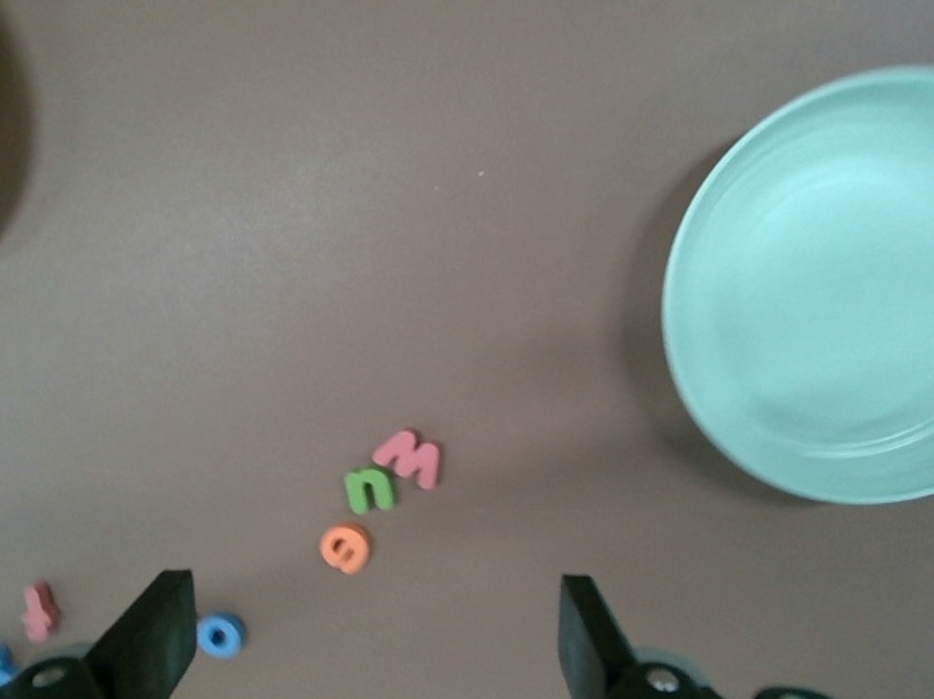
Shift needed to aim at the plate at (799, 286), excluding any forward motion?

Depth aside, aligning with the plate at (799, 286) needs a move of 0.199 m right and 0.080 m up.

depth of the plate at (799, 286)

From the viewpoint of this photo, the plate at (799, 286) is 0.306 m away.

